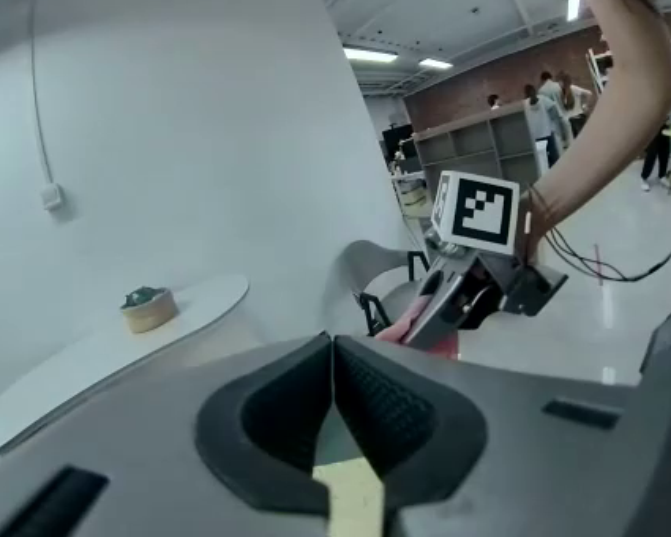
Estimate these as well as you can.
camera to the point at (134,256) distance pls 87.6 centimeters.
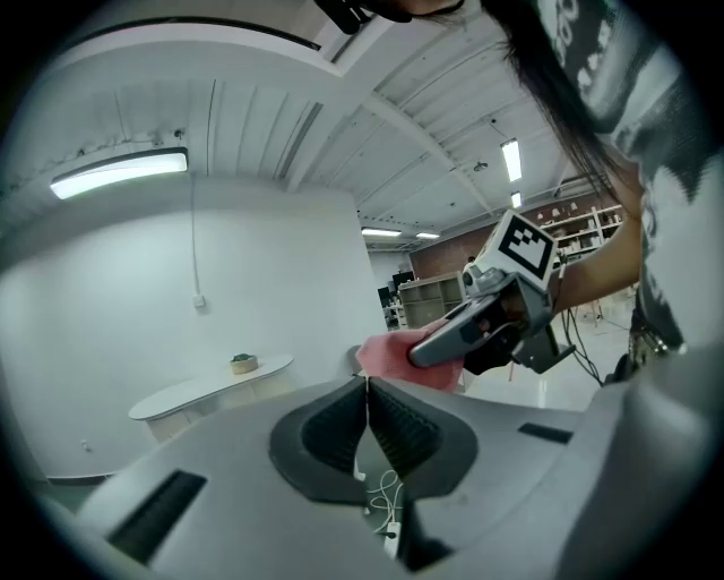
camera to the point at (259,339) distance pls 137.7 centimeters.
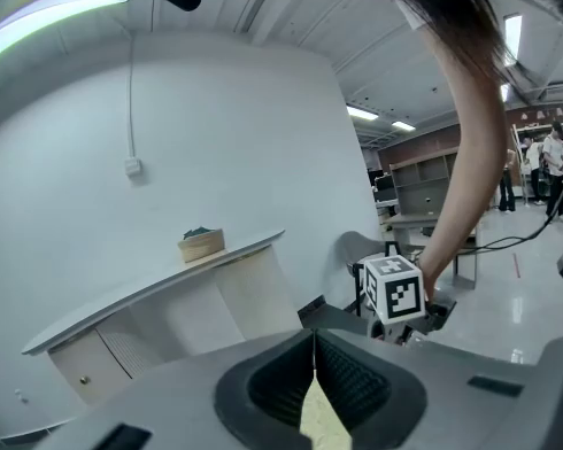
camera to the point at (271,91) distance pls 130.0 centimeters.
